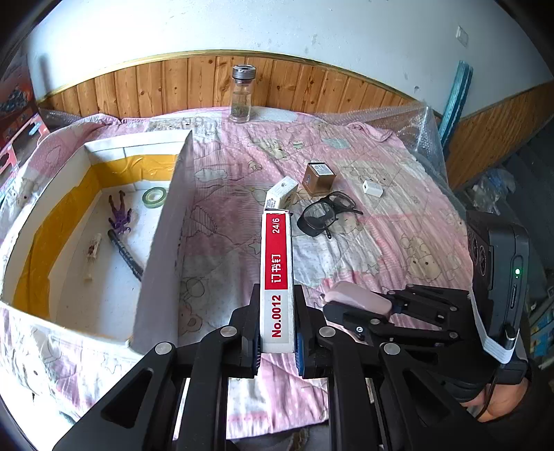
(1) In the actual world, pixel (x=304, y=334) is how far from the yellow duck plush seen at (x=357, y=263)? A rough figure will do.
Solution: not in view
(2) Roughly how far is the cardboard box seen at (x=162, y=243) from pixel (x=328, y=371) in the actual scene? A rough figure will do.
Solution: 0.17 meters
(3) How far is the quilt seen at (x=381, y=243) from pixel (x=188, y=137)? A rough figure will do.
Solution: 0.38 meters
